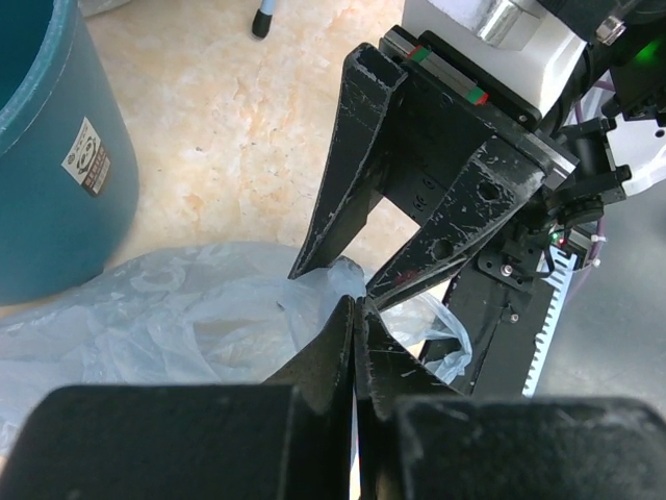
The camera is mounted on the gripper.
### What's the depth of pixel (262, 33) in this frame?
50.9 centimetres

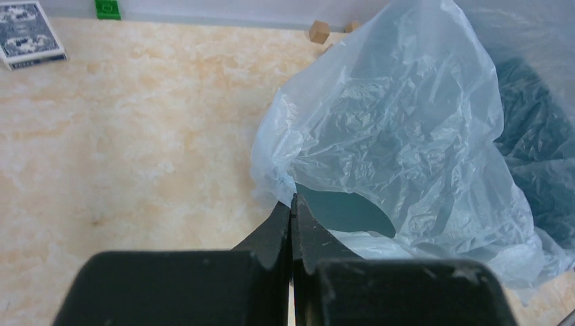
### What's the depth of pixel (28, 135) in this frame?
34.7 centimetres

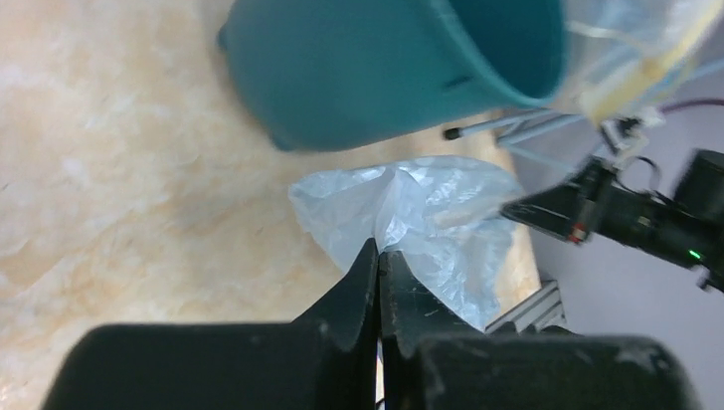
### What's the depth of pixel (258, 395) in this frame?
3.1 centimetres

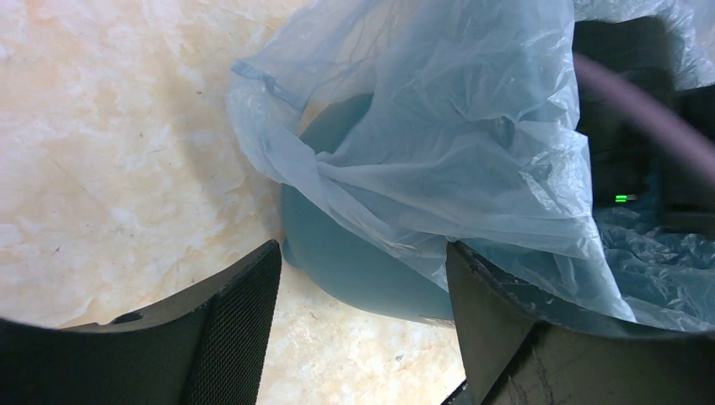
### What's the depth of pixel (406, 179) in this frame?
14.9 centimetres

